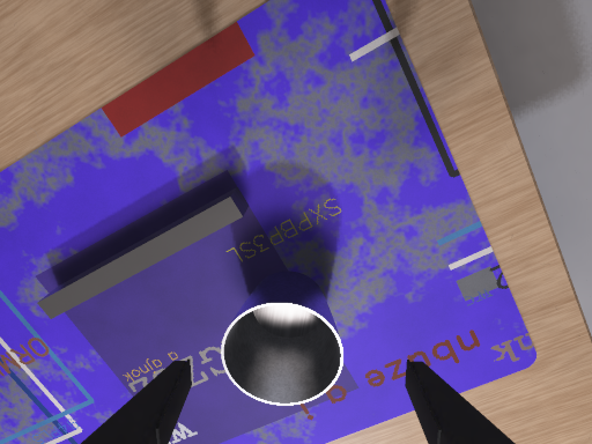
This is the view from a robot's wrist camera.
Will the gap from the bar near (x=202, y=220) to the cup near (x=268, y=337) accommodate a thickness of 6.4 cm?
No
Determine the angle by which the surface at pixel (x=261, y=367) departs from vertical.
Approx. 9 degrees
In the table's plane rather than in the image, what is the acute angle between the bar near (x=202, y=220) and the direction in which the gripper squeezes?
Approx. 29 degrees
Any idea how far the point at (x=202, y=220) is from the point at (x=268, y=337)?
Approx. 8.4 cm
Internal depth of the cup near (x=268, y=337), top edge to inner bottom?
Approx. 4.5 cm
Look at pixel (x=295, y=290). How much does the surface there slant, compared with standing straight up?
Approx. 9 degrees
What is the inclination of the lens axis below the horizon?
Approx. 71 degrees
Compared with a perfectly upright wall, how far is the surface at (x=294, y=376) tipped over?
Approx. 9 degrees
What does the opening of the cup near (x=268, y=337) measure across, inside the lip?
Approx. 5.6 cm
